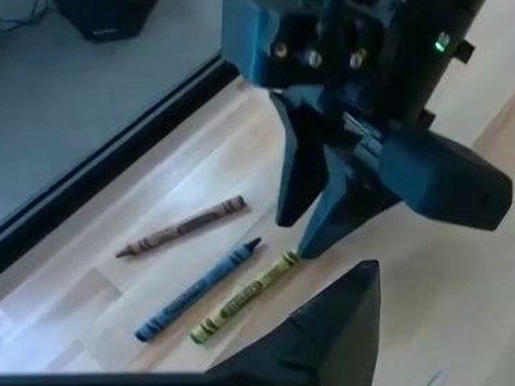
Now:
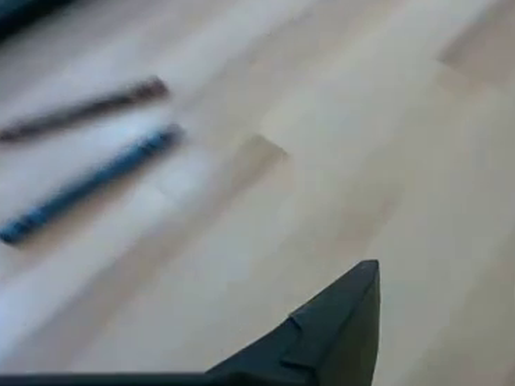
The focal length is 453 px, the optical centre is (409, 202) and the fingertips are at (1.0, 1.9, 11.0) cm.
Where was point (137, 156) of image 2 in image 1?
[230, 267]
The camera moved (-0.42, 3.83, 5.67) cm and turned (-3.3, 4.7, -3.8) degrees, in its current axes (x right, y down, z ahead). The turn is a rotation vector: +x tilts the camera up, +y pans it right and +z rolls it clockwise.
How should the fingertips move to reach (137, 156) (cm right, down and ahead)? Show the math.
Same point in image 1: (230, 267)
Lens distortion: small
With the camera's turn undone = (230, 267) rotated by (3.3, -4.7, 3.8) degrees = (184, 229)
Disparity in y = 229 − 156 = 73 px
Pixels from centre = 229 − 202 = 27 px
Depth = (focal length × move down − pixels from centre × move ahead) / disparity = (453 × 3.83 − 27 × 5.67) / 73 = (1734.99 − 153.09) / 73 = 1581.9 / 73 = 21.7 cm
Right of the camera = (x − centre x) × depth / focal length = (137 − 409) × 21.7 / 453 = -13.0 cm
Down from the camera = (y − centre y) × depth / focal length = (156 − 202) × 21.7 / 453 = -2.2 cm
From the fingertips = (right, down, depth) − fingertips = (-13.0, -2.2, 21.7) − (1.0, 1.9, 11.0) = (-14.0, -4.1, 10.7) cm
Is that point where the fingertips would close? no
